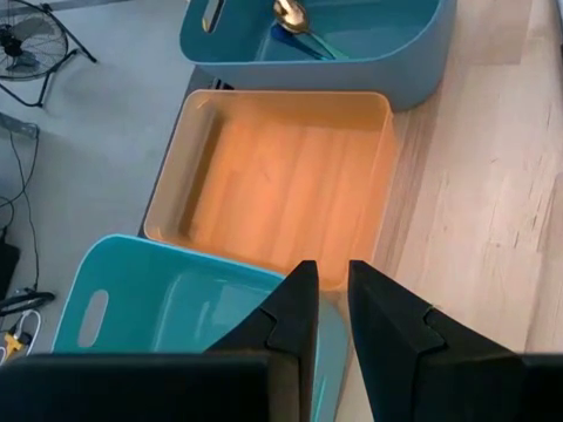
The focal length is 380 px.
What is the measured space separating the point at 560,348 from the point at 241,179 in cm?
36.2

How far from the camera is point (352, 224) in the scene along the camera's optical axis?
393 millimetres

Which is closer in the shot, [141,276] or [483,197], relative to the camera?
[483,197]

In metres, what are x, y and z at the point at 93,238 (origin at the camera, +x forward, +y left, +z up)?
(1.935, 0.940, -0.138)

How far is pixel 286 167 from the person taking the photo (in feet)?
1.47

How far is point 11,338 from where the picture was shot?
196.2cm

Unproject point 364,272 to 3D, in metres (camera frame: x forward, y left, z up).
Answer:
(0.095, -0.021, -0.015)

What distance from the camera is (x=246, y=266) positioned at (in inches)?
11.75

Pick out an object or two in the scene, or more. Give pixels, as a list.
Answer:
- gold spoon (290, 14)

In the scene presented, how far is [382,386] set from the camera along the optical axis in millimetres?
75

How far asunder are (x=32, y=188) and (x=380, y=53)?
2.46 metres

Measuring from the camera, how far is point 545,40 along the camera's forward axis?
0.35 metres

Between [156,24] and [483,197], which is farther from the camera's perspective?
[156,24]

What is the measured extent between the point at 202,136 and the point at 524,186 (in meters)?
0.37

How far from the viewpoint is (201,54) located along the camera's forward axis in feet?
1.42

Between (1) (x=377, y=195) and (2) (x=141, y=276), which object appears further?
(2) (x=141, y=276)

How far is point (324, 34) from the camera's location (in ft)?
1.56

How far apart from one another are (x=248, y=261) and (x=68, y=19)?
115.15 inches
